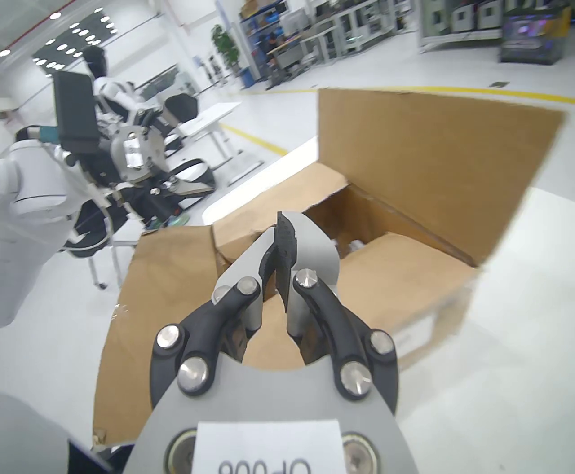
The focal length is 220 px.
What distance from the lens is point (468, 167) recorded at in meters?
0.162

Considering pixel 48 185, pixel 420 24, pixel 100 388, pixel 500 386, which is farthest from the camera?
pixel 420 24

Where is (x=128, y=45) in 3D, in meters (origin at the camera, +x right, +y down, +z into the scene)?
(-3.749, -4.619, 4.984)

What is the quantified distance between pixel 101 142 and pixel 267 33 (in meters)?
6.199

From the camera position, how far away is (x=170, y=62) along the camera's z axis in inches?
212.96

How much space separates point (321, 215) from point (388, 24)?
5.515m

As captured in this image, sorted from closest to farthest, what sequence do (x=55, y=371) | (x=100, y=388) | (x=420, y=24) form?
1. (x=100, y=388)
2. (x=55, y=371)
3. (x=420, y=24)

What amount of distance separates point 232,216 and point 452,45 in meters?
3.811

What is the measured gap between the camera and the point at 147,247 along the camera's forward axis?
341mm

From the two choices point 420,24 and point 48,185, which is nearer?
point 48,185

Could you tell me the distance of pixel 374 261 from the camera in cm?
24.0

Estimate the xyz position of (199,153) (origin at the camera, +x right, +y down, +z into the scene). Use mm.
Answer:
(-1261, -1201, 3375)

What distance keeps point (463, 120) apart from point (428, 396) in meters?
0.299

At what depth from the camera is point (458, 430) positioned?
0.208 m

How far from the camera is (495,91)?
4.927 ft

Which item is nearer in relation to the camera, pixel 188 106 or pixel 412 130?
pixel 412 130

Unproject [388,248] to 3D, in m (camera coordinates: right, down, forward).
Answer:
(0.126, 0.021, 0.244)

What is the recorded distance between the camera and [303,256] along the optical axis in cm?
9.6

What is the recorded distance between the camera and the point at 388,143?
22.4 cm

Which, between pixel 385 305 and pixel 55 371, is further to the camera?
pixel 55 371

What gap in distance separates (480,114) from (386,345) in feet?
0.593

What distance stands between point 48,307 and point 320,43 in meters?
5.971

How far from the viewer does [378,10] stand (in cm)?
366.7
